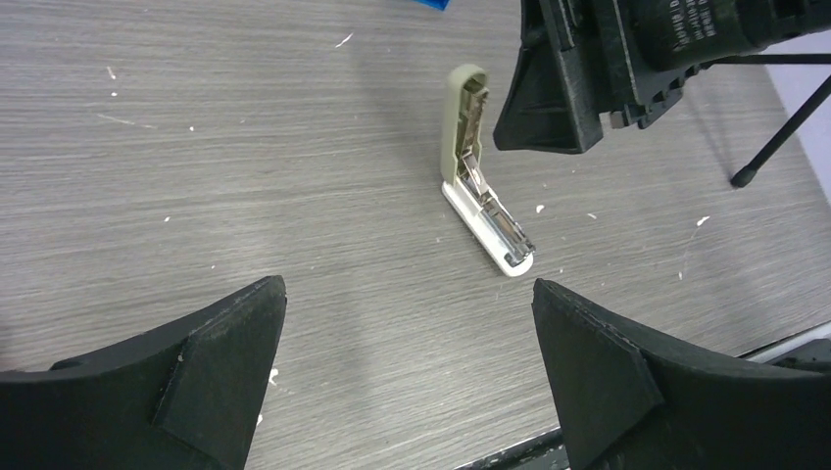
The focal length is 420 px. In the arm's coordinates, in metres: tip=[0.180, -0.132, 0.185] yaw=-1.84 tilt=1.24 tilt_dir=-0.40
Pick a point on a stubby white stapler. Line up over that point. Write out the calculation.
Stubby white stapler: pixel (468, 193)
Spot straight below the gripper: (324, 338)
Error right in the picture ~ 0.112 m
Error up in the picture ~ 0.123 m
Picture right, in the arm's axes = (cos(yaw), sin(yaw)) = (cos(-1.84), sin(-1.84)) = (-0.266, -0.964)
Picture up, in the arm's axes = (-sin(yaw), cos(yaw)) = (0.964, -0.266)
Move = error right * picture right + error up * picture up = 0.112 * (-0.266, -0.964) + 0.123 * (0.964, -0.266) = (0.089, -0.141) m
Target = tip + move = (0.180, -0.132) + (0.089, -0.141) = (0.269, -0.273) m
Length of the move = sqrt(0.089**2 + (-0.141)**2) = 0.167 m
Lined up before moving (within 0.02 m)? 0.167 >= 0.02, so no
